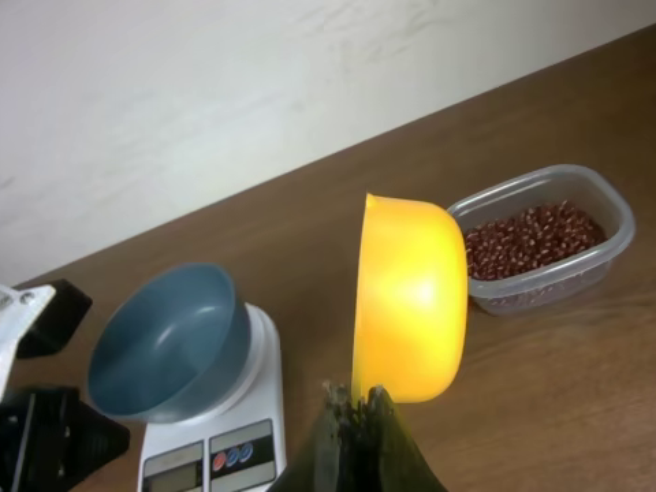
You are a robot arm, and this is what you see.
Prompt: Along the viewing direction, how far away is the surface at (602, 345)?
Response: 360 mm

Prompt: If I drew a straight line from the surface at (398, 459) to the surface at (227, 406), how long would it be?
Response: 414 mm

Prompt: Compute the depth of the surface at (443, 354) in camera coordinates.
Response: 110 mm

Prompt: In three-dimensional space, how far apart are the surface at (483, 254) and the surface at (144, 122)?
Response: 516 mm

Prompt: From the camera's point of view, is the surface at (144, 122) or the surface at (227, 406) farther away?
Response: The surface at (144, 122)

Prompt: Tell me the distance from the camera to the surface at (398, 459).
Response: 62 mm

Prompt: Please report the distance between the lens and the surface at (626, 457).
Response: 304 mm

